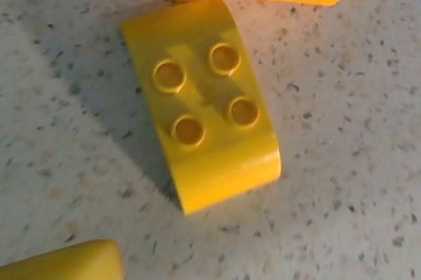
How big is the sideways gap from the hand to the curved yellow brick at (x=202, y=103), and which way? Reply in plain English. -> With respect to the gripper tips, the lateral displacement of the curved yellow brick at (x=202, y=103) is 2.1 centimeters to the left.
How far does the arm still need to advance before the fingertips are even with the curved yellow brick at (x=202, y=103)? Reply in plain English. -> For the fingertips to be even with the curved yellow brick at (x=202, y=103), the arm must advance 4.5 centimeters.
